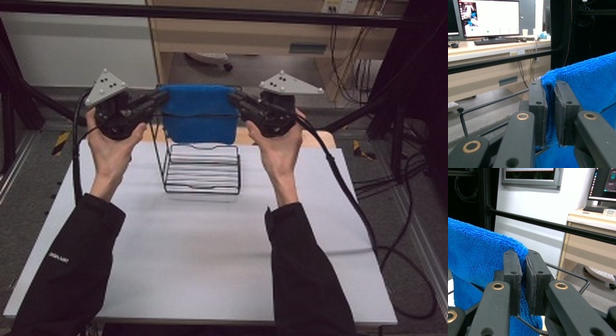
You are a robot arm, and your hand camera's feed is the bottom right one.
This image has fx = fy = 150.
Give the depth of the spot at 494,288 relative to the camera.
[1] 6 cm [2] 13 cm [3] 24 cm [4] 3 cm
1

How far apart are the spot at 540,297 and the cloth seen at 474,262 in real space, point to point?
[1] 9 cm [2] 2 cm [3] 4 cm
1

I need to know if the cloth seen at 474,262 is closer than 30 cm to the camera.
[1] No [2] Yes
2

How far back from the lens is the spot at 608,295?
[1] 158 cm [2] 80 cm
1

